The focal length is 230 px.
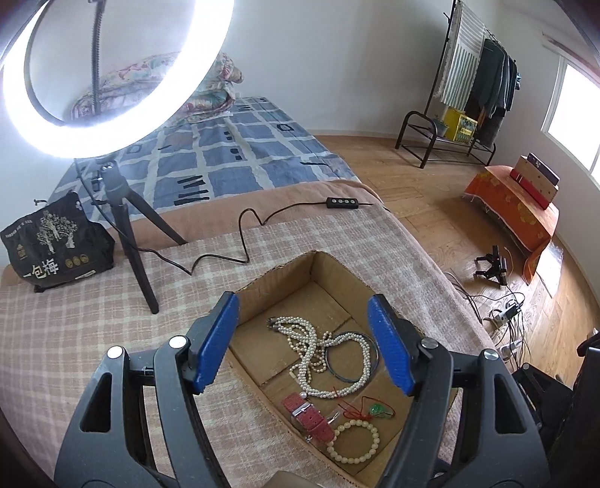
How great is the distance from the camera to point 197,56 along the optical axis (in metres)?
0.132

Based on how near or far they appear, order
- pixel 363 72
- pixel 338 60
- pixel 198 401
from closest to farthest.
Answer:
pixel 198 401, pixel 338 60, pixel 363 72

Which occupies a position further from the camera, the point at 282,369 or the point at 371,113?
the point at 371,113

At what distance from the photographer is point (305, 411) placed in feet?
0.530

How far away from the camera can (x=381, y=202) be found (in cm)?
53.9

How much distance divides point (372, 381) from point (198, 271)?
0.923 feet

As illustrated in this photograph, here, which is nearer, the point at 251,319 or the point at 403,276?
the point at 251,319

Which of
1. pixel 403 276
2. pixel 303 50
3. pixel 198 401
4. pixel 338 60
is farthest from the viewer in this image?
pixel 338 60

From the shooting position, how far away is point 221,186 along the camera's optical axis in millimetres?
494

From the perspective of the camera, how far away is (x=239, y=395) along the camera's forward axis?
207 mm

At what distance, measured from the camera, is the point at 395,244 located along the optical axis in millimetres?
408

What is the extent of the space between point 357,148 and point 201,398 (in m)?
1.668

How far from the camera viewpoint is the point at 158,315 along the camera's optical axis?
25.7cm

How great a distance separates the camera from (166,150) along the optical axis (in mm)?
608

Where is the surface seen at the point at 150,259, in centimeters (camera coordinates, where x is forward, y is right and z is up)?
(31.3, -24.1, -3.5)

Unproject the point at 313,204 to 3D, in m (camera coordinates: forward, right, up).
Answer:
(0.460, 0.024, 0.065)

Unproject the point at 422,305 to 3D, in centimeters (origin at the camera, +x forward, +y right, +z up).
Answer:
(31.7, 19.0, -10.8)

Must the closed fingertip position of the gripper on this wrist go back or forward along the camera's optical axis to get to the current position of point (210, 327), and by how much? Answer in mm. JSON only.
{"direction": "back", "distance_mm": 49}

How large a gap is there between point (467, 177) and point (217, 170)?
204.3 cm

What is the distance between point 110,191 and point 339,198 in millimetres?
408

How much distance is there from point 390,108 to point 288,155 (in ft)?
4.986

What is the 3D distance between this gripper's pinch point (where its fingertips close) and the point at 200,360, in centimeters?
7.4

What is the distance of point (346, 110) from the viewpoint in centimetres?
153.3

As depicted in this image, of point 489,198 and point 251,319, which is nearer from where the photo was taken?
point 251,319

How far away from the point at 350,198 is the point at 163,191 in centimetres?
42.9

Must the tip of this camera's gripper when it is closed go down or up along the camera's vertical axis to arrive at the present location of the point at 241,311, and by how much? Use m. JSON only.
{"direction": "down", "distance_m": 0.052}

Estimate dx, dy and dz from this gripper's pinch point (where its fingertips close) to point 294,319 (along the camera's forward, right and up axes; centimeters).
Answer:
(14.2, -0.9, -6.7)
